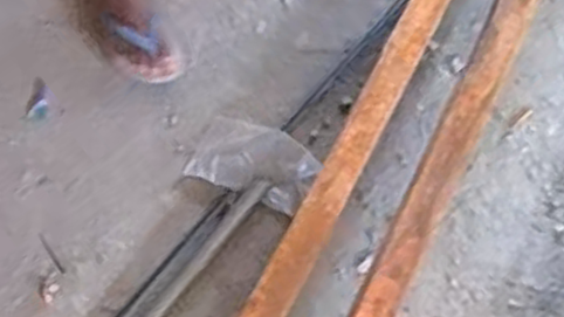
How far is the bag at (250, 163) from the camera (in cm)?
134.1
